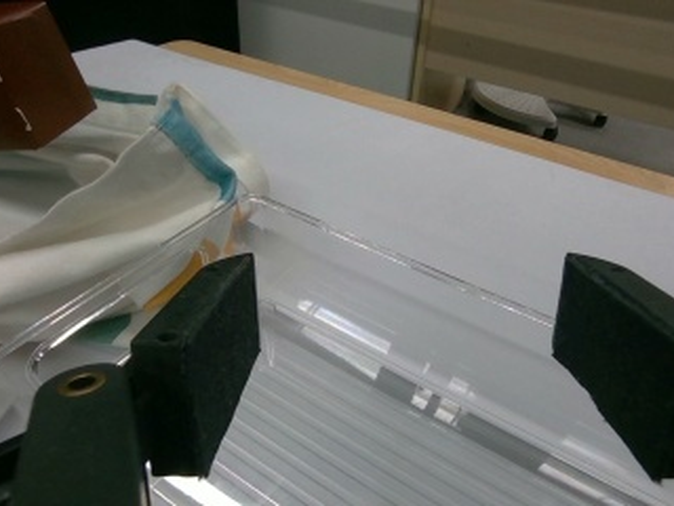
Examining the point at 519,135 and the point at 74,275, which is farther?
the point at 519,135

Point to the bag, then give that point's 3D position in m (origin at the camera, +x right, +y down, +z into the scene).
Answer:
[60,243], at (-0.125, -0.004, 0.214)

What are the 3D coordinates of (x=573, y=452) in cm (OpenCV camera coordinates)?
(11.3, 9.5, 21.0)

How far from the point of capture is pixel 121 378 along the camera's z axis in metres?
0.07

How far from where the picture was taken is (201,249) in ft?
0.76

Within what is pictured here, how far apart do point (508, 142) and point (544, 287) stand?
0.26 m

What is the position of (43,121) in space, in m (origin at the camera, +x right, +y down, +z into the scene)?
(-0.136, -0.061, 0.221)

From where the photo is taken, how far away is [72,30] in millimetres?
1184

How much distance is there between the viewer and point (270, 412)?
0.735 feet

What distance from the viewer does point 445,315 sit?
0.28 meters

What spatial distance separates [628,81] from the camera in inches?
47.30

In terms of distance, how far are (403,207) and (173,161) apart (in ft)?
0.63

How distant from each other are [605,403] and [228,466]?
0.17 metres

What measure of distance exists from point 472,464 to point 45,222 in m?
0.22

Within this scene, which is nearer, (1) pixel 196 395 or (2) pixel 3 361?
(1) pixel 196 395

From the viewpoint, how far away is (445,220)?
35.0 centimetres

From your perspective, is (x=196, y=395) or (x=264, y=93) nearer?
(x=196, y=395)

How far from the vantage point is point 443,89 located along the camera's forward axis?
5.716ft
